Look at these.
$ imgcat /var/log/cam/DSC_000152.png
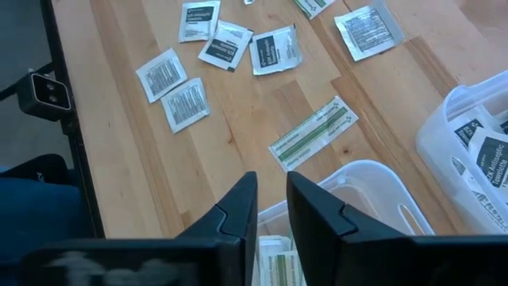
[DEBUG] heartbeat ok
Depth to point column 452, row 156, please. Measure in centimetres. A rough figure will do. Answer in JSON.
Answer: {"estimate_cm": 18}
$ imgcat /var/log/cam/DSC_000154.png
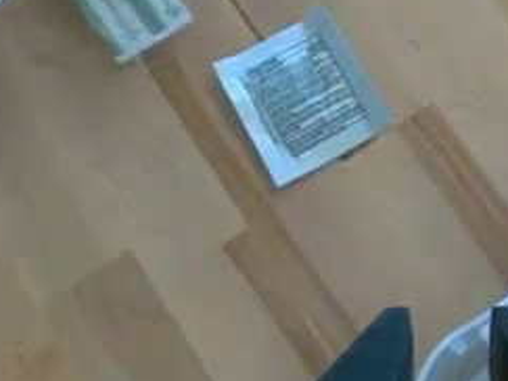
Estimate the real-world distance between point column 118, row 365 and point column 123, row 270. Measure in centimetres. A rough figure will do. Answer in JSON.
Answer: {"estimate_cm": 4}
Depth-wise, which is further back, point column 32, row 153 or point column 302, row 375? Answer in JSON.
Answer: {"estimate": "point column 32, row 153"}
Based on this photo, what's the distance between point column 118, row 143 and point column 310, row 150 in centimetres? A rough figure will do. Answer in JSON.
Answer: {"estimate_cm": 8}
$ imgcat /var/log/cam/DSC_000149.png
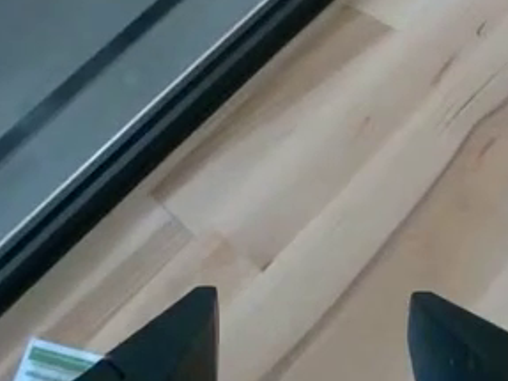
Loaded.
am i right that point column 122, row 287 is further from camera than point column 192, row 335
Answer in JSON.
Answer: {"estimate": true}
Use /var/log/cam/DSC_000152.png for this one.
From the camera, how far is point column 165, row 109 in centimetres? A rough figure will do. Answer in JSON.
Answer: {"estimate_cm": 31}
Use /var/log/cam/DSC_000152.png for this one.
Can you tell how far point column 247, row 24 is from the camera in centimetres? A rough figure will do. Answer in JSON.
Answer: {"estimate_cm": 31}
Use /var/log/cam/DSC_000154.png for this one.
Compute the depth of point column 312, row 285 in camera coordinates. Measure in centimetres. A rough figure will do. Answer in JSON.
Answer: {"estimate_cm": 26}
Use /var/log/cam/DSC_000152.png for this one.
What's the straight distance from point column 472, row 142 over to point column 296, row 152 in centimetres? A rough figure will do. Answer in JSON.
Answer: {"estimate_cm": 15}
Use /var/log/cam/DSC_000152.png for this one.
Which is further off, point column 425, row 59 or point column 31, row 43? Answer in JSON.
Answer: {"estimate": "point column 31, row 43"}
